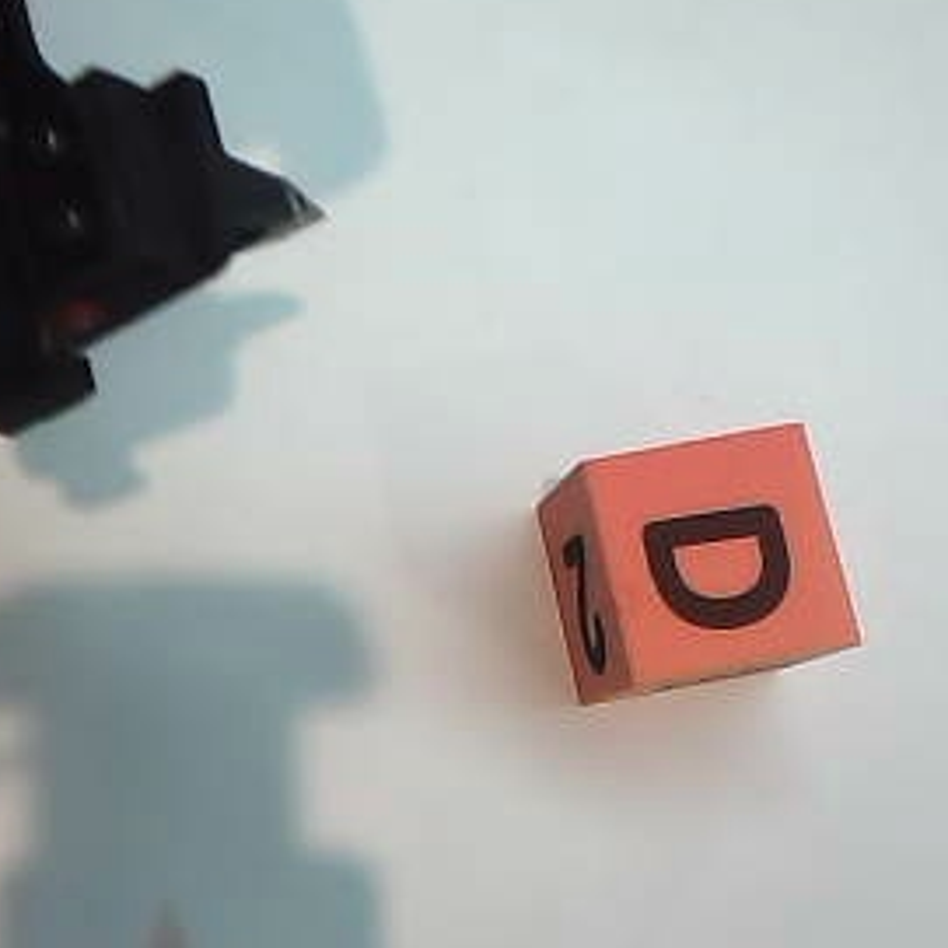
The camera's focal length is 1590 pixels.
Operator: Width across the orange block, please. Tell me briefly.
Robot: I'd say 6.7 centimeters.
Operator: What's the distance to the orange block from the camera position? Tell me briefly.
Robot: About 34.3 centimeters.
